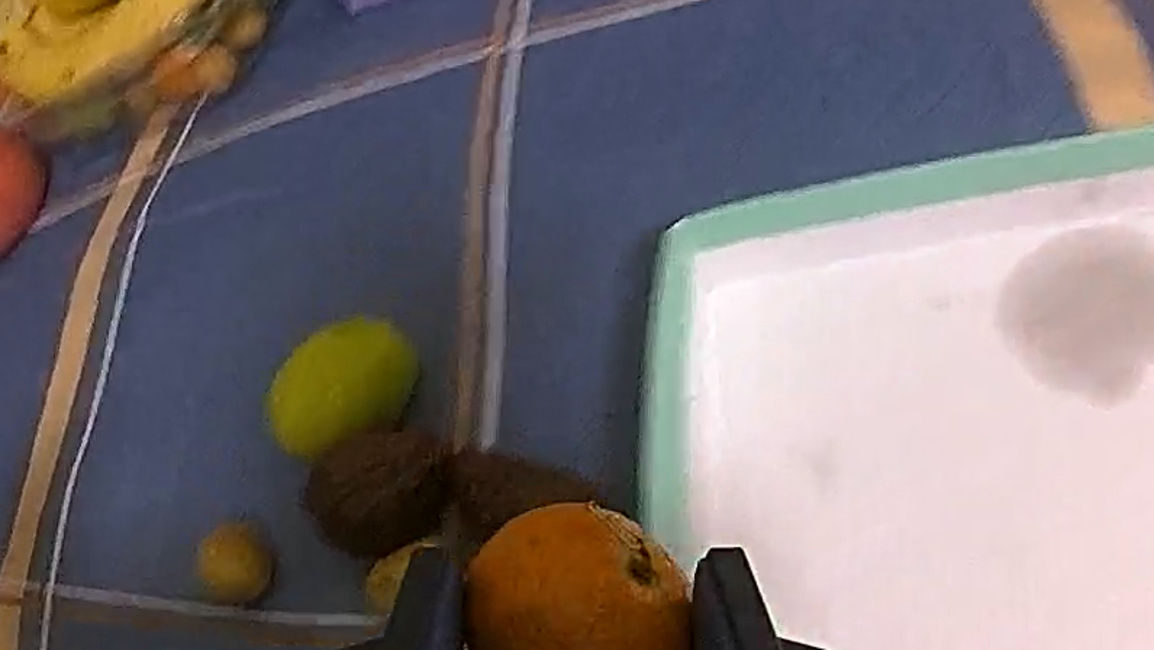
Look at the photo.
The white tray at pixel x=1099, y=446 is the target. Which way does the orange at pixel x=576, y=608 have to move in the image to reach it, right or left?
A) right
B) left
A
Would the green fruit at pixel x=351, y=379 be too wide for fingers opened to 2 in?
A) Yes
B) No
B
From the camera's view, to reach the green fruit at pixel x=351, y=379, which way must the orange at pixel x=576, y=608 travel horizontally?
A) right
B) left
B
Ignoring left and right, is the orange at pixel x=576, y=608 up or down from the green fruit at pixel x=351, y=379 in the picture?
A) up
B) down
B
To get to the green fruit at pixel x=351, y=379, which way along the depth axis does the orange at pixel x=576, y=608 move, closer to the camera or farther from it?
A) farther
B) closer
A
